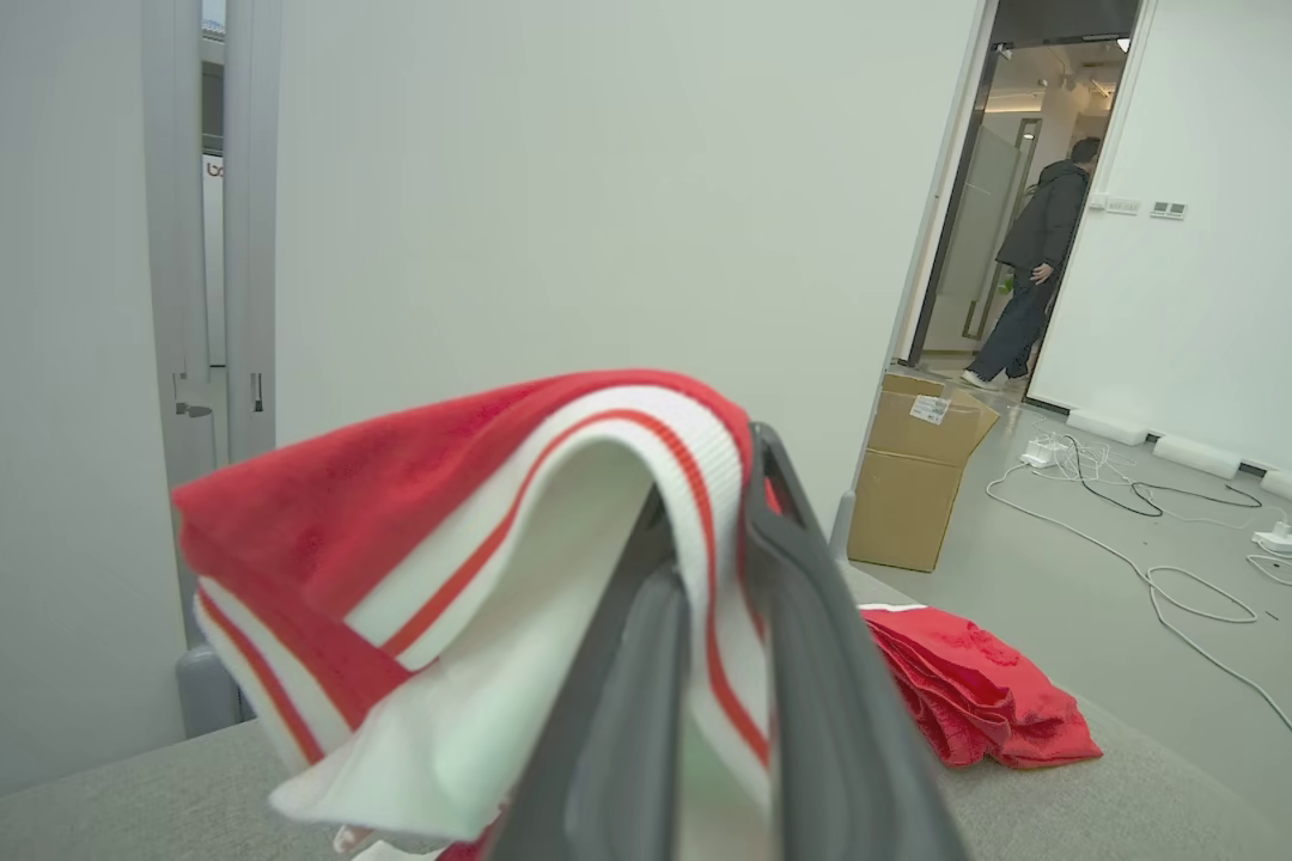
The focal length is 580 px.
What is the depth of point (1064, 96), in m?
4.034
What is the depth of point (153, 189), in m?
0.414
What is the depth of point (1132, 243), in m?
3.327
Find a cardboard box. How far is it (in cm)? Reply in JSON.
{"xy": [932, 422], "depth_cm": 159.1}
